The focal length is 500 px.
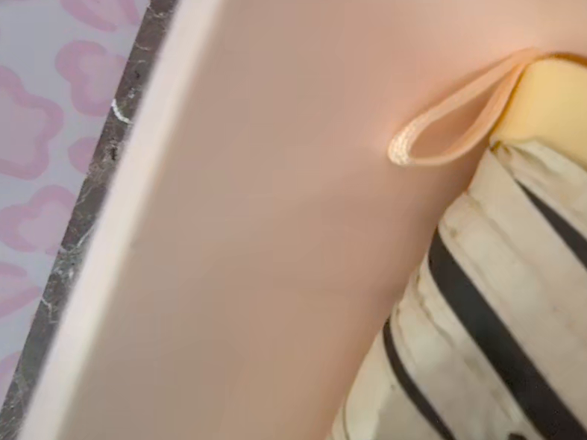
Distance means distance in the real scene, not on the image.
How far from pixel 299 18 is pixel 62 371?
0.217ft

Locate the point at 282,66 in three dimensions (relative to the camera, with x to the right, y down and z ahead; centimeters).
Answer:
(-0.1, -2.6, 9.0)

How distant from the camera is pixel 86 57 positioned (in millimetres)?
487

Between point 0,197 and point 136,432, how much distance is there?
447mm

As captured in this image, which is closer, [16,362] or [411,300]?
[411,300]

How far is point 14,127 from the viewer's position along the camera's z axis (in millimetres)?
476

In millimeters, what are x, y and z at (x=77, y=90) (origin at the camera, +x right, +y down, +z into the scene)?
(-181, -108, 491)

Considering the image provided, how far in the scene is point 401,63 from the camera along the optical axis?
0.100 metres

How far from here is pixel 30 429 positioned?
93 mm

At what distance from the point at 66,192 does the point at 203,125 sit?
460mm

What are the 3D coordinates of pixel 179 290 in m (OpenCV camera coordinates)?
(-0.018, 0.011, 0.093)

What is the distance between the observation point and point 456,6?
3.79 inches

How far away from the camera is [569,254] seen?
0.276 ft

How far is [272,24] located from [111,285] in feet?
0.155

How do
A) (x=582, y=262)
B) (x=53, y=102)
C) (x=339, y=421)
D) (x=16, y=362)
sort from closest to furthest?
(x=582, y=262), (x=339, y=421), (x=53, y=102), (x=16, y=362)

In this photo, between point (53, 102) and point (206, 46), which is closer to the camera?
point (206, 46)

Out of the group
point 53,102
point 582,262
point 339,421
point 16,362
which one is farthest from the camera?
point 16,362

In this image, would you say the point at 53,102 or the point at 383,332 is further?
the point at 53,102

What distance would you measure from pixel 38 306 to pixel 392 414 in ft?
1.471

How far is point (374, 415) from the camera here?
93 millimetres

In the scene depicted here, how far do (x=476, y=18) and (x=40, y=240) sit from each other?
1.600ft

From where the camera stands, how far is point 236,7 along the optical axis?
0.085m

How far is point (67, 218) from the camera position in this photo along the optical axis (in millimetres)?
516
